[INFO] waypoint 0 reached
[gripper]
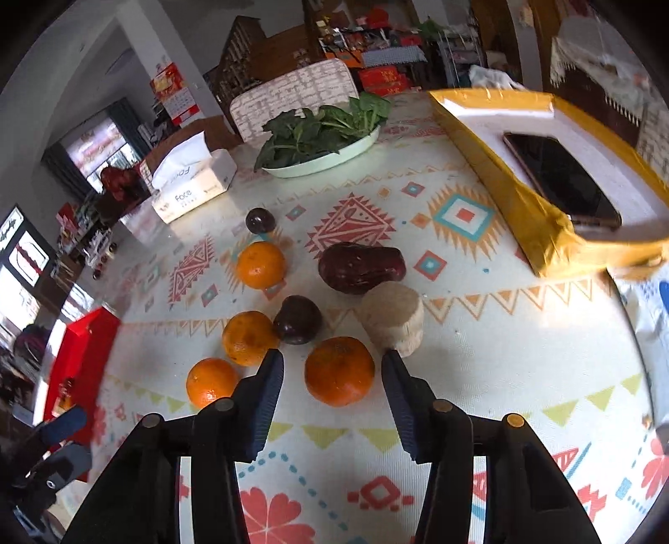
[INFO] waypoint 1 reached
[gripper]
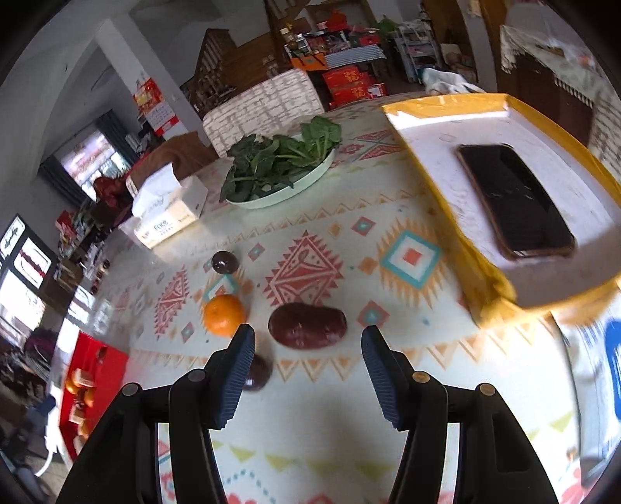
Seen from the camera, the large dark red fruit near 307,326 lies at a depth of 14 cm.
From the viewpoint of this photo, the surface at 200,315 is 23 cm away.
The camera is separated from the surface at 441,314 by 14 cm.
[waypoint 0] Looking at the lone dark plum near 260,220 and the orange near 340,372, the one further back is the lone dark plum.
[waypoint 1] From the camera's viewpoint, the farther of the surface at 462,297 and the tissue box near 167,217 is the tissue box near 167,217.
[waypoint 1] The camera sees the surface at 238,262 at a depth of 25 cm.
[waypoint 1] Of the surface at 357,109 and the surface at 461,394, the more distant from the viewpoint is the surface at 357,109.
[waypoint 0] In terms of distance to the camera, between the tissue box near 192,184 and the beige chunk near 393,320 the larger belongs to the tissue box.
